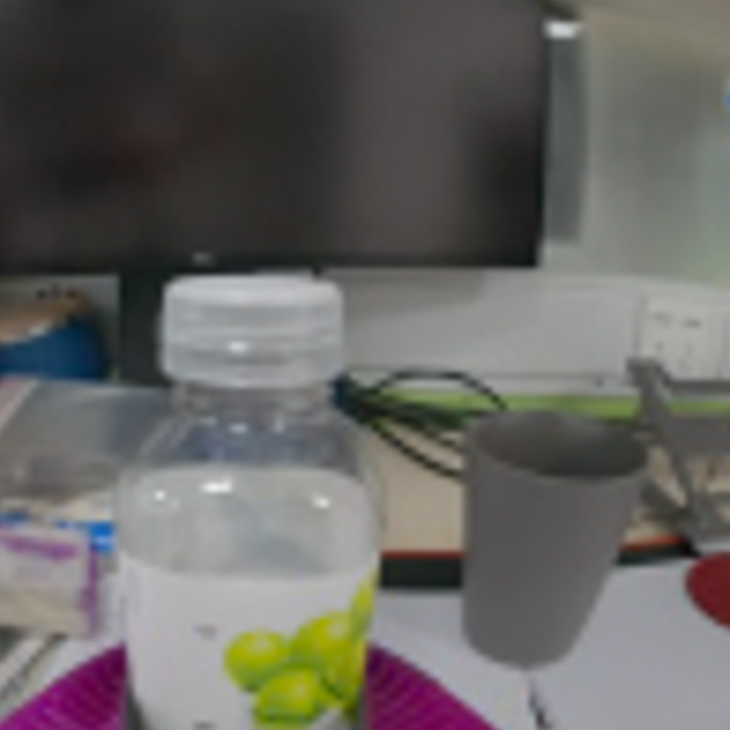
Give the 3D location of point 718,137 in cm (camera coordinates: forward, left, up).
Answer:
(57.6, -38.3, 23.4)

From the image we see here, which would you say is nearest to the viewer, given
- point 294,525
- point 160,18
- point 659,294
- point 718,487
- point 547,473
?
point 294,525

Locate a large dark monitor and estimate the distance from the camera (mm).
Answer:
(182, 40), 365 mm

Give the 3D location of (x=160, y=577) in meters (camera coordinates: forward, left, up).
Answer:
(0.104, 0.034, -0.037)

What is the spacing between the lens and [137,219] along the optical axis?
0.388m

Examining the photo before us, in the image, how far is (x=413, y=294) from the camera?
0.566 metres

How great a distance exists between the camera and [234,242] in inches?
16.50

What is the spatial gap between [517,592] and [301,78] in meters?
0.336

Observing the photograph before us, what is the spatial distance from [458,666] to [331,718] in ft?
0.594

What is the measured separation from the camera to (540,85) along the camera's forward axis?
1.578 feet

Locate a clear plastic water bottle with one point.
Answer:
(249, 599)

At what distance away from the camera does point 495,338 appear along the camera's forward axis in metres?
0.585

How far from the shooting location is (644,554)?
37.9cm

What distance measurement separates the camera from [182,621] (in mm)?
104

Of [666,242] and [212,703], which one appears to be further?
[666,242]

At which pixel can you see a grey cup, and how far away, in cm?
(547, 532), 24.4 cm

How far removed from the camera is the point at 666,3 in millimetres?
532

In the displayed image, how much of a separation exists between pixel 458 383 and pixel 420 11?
0.324 m

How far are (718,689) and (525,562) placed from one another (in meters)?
0.134

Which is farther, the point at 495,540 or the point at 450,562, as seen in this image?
the point at 450,562
